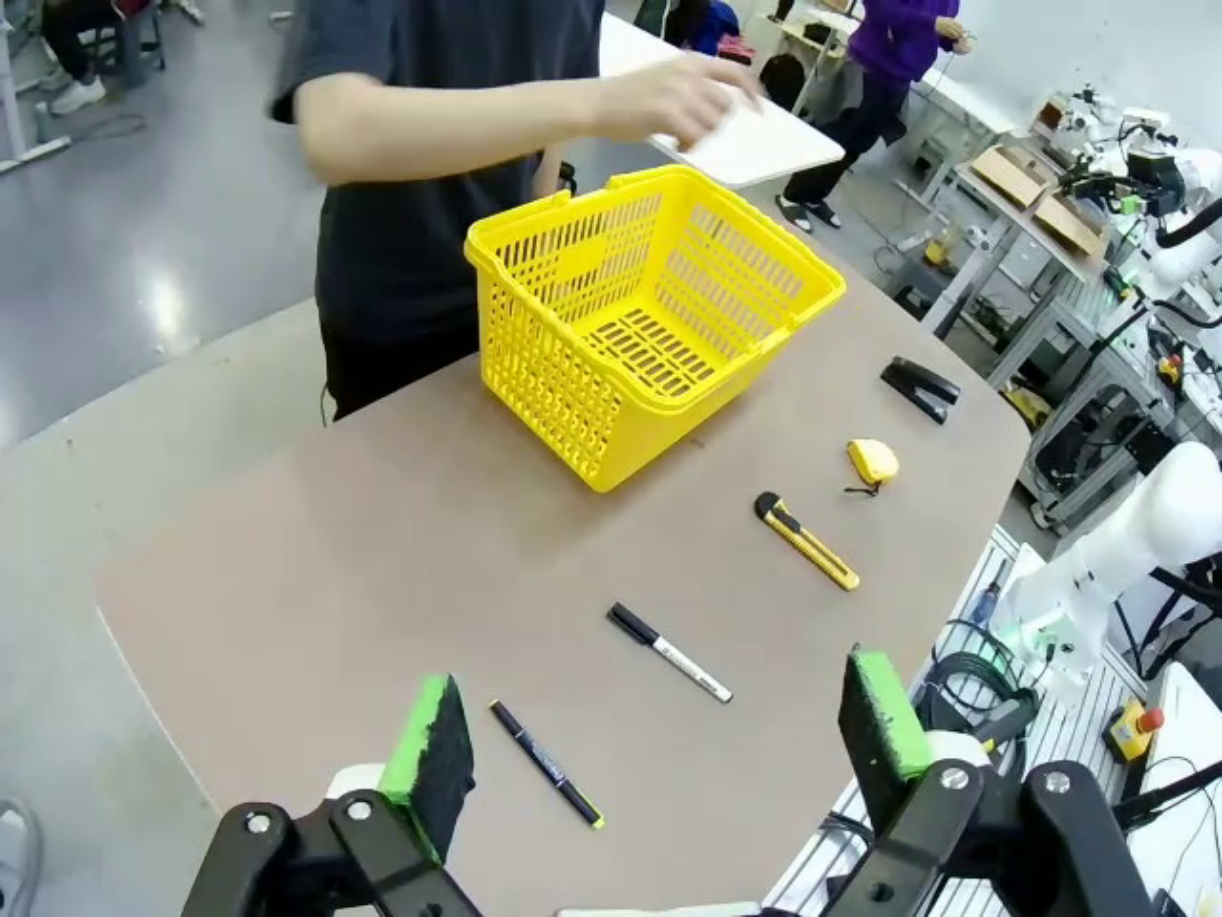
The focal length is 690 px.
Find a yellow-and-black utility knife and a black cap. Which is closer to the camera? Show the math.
Yellow-and-black utility knife: pixel (770, 507), depth: about 74.0 cm
Black cap: pixel (621, 616), depth: about 61.5 cm
Compare the depths: 61.5 < 74.0
Closer to the camera: black cap
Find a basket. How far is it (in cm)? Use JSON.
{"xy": [638, 300], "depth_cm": 87.9}
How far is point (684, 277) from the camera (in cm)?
83.7
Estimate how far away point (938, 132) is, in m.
3.56
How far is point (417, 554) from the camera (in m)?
0.60
